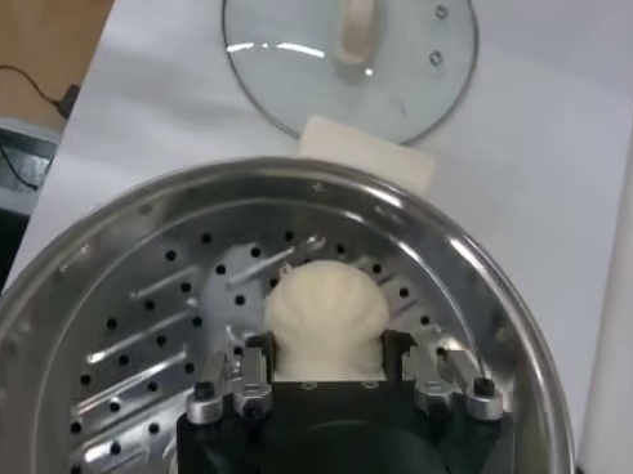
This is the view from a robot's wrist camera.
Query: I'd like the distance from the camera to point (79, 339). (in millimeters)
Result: 255 mm
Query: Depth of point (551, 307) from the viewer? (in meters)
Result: 0.445 m
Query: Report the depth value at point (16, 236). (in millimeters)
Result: 826 mm
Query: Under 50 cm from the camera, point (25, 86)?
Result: no
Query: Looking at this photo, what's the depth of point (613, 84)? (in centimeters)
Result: 49.4 cm
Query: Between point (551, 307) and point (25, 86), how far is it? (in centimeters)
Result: 134.8 cm
